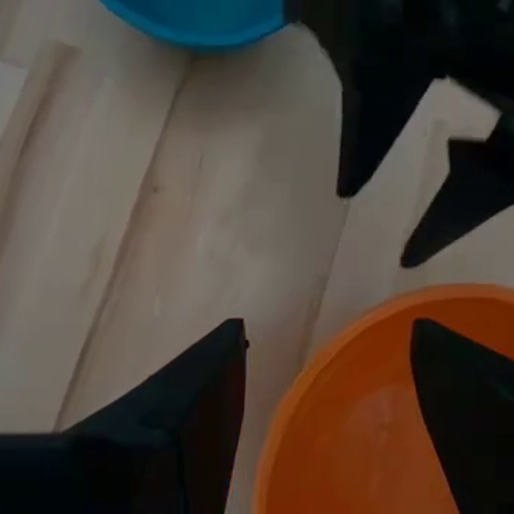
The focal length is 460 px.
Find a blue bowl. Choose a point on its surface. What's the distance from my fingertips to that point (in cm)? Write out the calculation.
Where the fingertips would meet: at (335, 342), depth ~ 11.0 cm
Blue bowl: at (199, 23), depth ~ 32.4 cm
Forward = object depth - fingertip depth = 32.4 - 11.0 = 21.4 cm
Right of the fingertips ~ -7.6 cm
Down from the fingertips ~ -18.7 cm
Total distance = sqrt(forward**2 + right**2 + down**2) = sqrt(21.4**2 + (-7.6)**2 + (-18.7)**2) = 29.4 cm
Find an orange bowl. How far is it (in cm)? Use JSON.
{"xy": [349, 456], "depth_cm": 30.9}
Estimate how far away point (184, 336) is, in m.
0.301
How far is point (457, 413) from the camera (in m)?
0.083
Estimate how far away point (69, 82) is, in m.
0.307
